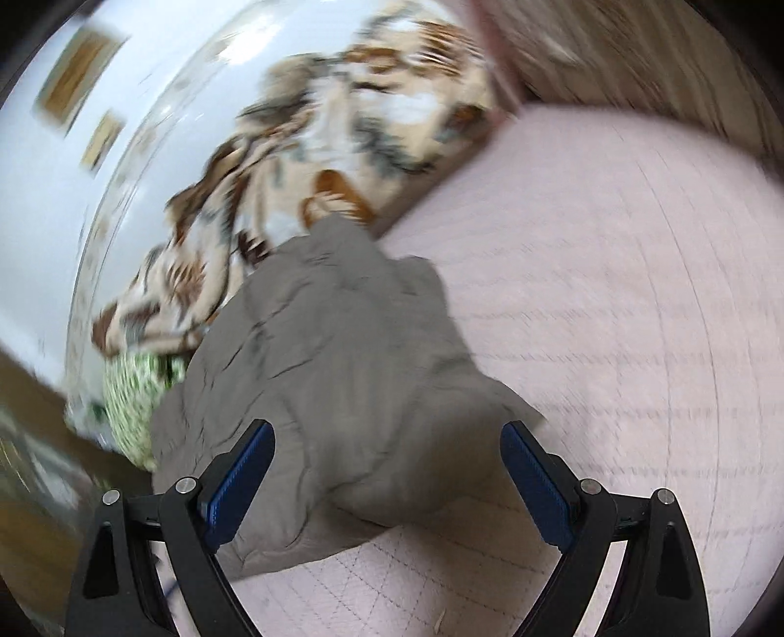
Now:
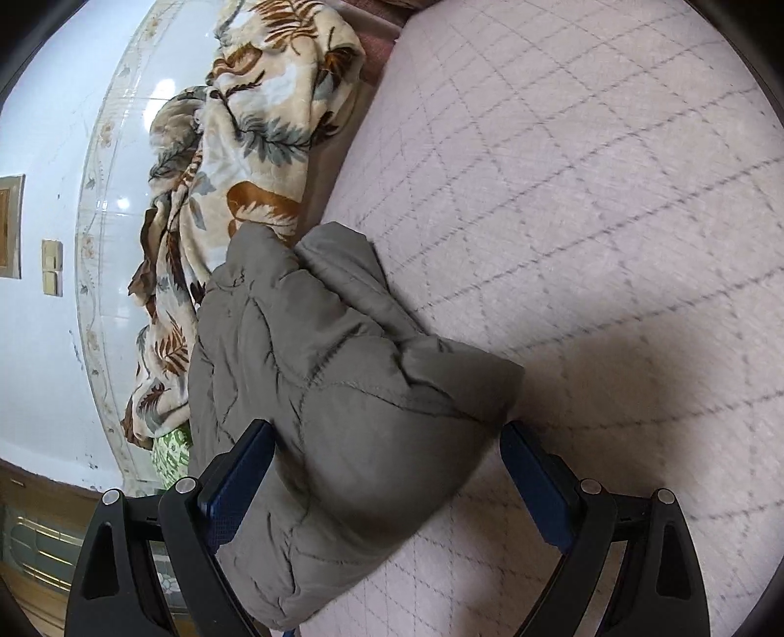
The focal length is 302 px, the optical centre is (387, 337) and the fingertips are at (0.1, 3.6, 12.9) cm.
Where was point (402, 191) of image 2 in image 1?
[484, 261]
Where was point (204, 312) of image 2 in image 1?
[260, 269]
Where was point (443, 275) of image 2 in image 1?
[500, 340]
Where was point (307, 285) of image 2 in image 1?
[397, 302]
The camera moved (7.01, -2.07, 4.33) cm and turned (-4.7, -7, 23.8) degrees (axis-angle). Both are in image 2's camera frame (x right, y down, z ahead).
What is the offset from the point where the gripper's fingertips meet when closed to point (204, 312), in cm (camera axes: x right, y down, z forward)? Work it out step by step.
Match in image 1: (260, 269)
Lens distortion: too large to triangulate
Estimated depth ≈ 26.8 cm
Right of the camera ≈ -18.7 cm
Down from the camera ≈ -2.5 cm
Offset = (right, down, depth) − fingertips = (-18.7, -2.5, 26.8) − (0.1, 3.6, 12.9) = (-18.8, -6.1, 13.9) cm
Between the fingers? no
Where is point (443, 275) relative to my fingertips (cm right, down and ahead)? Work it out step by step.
Match in image 1: (500, 340)
Lens distortion: too large to triangulate
Estimated depth ≈ 15.9 cm
Right of the camera = (x − centre x) × depth ÷ focal length = (443 − 387) × 15.9 ÷ 302 = 2.9 cm
Down from the camera = (y − centre y) × depth ÷ focal length = (275 − 337) × 15.9 ÷ 302 = -3.3 cm
Offset = (right, down, depth) − fingertips = (2.9, -3.3, 15.9) − (0.1, 3.6, 12.9) = (2.8, -6.9, 3.0) cm
Between the fingers? no
